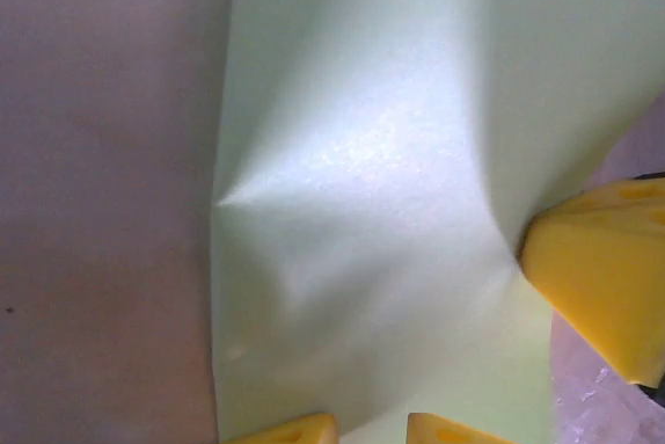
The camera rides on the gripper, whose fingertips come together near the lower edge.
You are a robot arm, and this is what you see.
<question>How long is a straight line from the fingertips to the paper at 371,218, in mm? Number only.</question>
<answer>45</answer>
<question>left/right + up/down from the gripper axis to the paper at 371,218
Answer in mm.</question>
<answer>1 right and 45 up</answer>
